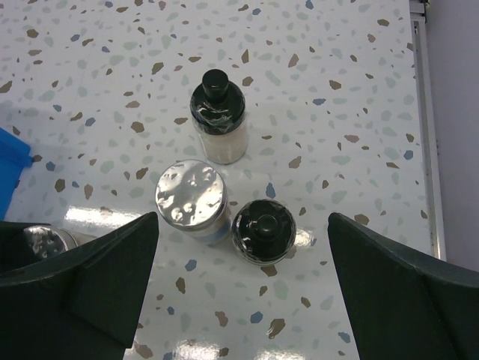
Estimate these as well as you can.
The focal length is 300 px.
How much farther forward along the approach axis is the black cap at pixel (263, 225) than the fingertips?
4.5 cm.
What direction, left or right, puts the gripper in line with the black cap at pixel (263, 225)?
Right.
